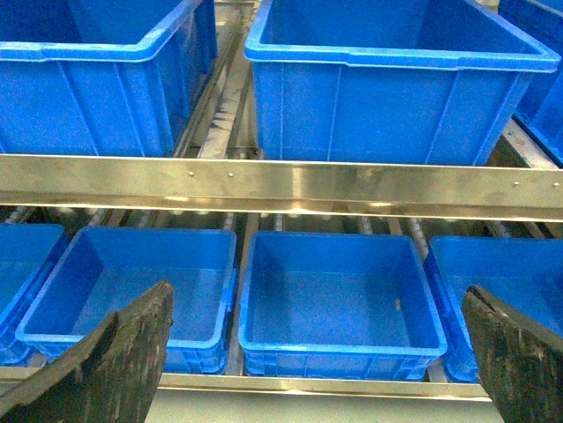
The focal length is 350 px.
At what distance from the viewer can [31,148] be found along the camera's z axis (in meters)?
0.477

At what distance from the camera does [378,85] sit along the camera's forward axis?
1.339 ft

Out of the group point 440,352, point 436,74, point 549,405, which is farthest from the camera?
point 440,352

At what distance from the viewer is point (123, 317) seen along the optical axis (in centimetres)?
8.1

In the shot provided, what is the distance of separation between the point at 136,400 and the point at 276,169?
0.339 metres

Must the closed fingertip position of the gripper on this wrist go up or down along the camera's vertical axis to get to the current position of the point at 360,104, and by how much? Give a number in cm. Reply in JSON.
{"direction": "up", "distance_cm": 15.5}

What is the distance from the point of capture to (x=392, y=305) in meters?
0.871

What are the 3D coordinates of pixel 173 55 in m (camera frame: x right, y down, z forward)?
(-0.153, -0.227, 0.499)

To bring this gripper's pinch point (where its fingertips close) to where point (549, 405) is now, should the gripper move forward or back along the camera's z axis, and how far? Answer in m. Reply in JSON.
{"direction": "back", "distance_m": 0.029}

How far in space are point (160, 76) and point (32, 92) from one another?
0.154 metres

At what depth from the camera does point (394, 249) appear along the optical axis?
34.51 inches

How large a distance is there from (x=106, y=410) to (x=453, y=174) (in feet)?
1.397

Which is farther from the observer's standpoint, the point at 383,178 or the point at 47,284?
the point at 47,284

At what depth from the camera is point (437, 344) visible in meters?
0.707

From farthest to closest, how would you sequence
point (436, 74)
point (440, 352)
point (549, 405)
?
1. point (440, 352)
2. point (436, 74)
3. point (549, 405)

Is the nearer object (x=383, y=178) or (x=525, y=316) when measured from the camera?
(x=525, y=316)

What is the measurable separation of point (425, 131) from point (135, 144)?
0.381 meters

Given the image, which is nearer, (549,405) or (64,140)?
(549,405)

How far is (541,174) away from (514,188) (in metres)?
0.031

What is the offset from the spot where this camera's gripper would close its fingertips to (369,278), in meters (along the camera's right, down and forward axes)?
(0.220, 0.141, 0.810)

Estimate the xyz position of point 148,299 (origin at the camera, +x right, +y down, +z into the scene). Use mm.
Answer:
(-34, 21, 89)

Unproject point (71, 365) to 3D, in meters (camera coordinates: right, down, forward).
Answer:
(-0.040, 0.029, 0.067)

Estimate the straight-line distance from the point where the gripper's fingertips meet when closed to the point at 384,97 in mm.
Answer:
373

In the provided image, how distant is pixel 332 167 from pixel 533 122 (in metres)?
0.450

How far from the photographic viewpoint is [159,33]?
42.6 centimetres

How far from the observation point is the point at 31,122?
0.451 meters

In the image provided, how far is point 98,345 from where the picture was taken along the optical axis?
7.2 cm
